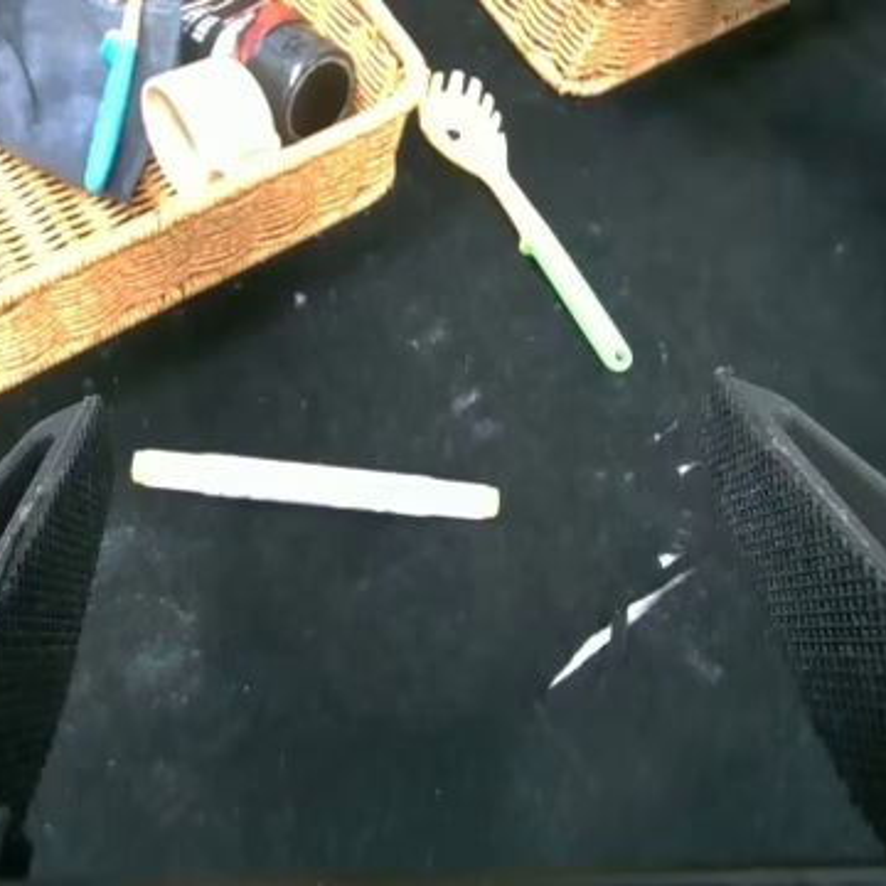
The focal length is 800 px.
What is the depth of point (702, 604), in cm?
34.5
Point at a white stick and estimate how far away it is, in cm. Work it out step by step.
Position in the image: (190, 471)
Endpoints: (134, 466), (499, 504)
Span in pixels = sqrt((499 - 134)^2 + (504 - 466)^2) = 367 px
Physical span ≈ 15.3 cm
Distance from the camera = focal length * physical span / span in pixels = 800 * 15.3 / 367 = 33.4 cm
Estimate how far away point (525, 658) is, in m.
0.327
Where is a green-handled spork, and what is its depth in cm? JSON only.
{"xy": [458, 114], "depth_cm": 41.0}
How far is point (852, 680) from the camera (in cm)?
8.6
